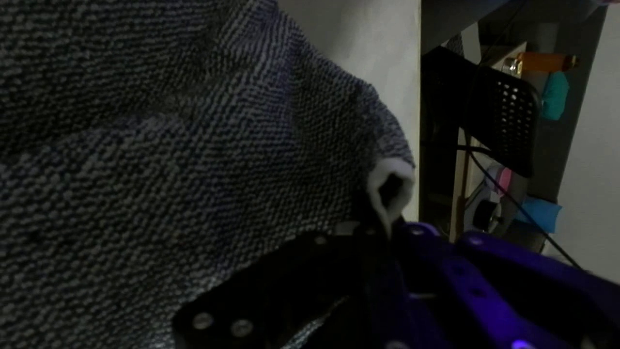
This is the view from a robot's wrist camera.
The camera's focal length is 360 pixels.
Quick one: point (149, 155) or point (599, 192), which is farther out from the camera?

point (599, 192)

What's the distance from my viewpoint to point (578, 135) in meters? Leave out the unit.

2.91

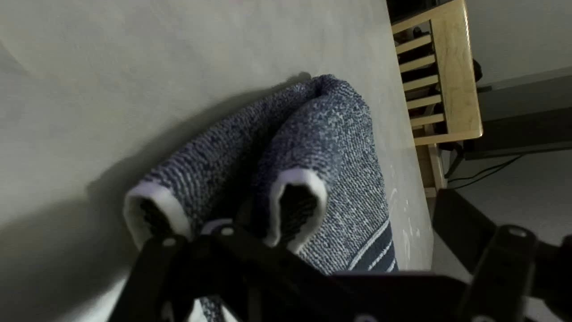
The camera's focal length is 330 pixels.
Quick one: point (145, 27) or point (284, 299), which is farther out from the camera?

point (145, 27)

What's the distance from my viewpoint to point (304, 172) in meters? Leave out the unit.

0.14

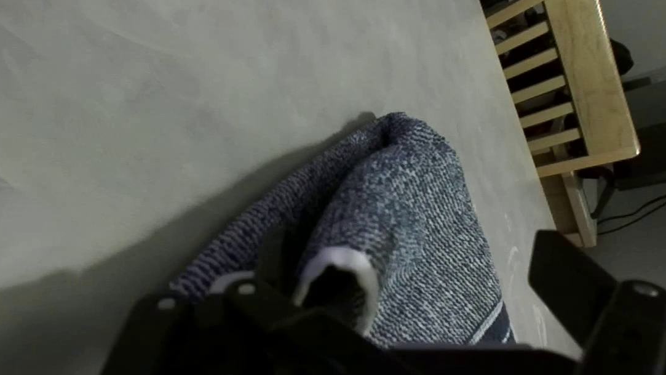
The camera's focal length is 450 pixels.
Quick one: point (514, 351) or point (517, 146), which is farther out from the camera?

point (517, 146)

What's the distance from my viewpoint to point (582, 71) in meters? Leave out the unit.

1.06

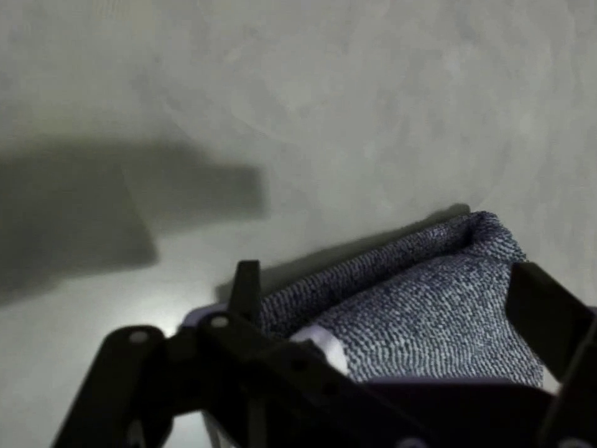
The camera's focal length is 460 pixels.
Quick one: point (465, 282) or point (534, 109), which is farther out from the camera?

point (534, 109)

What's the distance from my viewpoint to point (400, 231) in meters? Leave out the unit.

0.28

